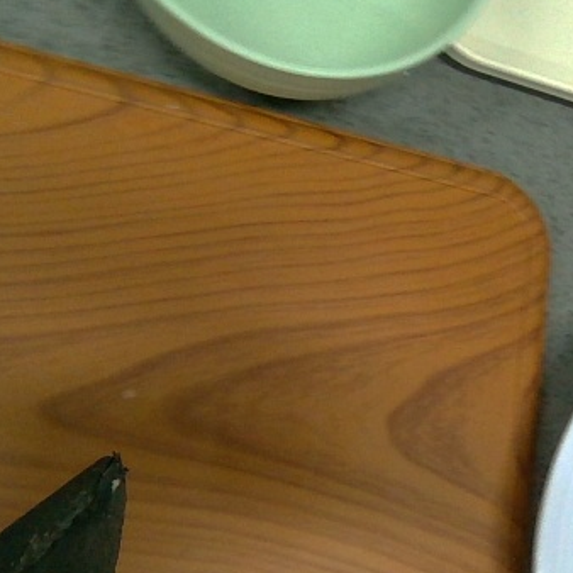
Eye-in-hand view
<question>How far in front of the tool tip does the wooden board at 65,263 sit along the approach axis, ignoring sideways offset? Round it. Tell me briefly.</question>
<answer>About 13 cm, forward only.</answer>
<question>Relative to my gripper, is the wooden board at 65,263 on the left or the right? Answer in a sentence.</question>
<answer>That's left.</answer>
